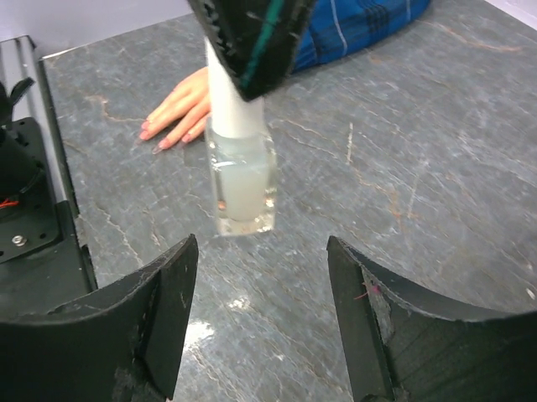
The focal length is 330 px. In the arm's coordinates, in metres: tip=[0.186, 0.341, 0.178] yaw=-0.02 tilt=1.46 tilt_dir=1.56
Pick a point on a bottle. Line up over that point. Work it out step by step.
Bottle: at (241, 188)
Spot straight below the gripper: (262, 247)
Gap right in the picture: about -0.006 m
Gap up in the picture: about -0.004 m
Picture right, in the arm's axes = (cos(yaw), sin(yaw)) = (cos(-0.02), sin(-0.02)) = (1.000, -0.020)
Picture up, in the arm's axes = (-sin(yaw), cos(yaw)) = (0.020, 1.000)
Move = gap right * picture right + gap up * picture up = -0.006 * (1.000, -0.020) + (-0.004) * (0.020, 1.000) = (-0.006, -0.004) m
Goal = tip + move = (0.186, 0.341) + (-0.006, -0.004) = (0.180, 0.337) m
Length of the move = sqrt((-0.006)^2 + (-0.004)^2) = 0.007 m
Lined up to begin with (within 0.02 m)? 0.007 < 0.02, so yes
